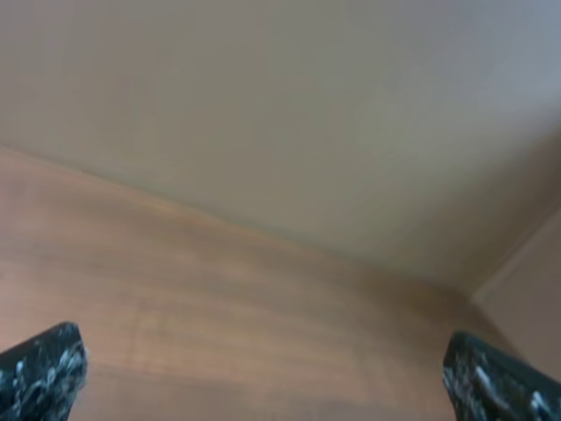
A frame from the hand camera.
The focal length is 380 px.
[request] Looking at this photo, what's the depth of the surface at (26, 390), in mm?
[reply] Approximately 73 millimetres.
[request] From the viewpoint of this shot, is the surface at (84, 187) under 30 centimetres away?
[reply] no
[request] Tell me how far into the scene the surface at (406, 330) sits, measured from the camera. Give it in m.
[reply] Maybe 0.782 metres.
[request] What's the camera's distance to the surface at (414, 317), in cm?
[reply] I'd estimate 84.8 centimetres.
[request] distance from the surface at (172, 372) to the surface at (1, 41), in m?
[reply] ~0.538 metres
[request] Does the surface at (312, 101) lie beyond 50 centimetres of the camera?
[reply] yes
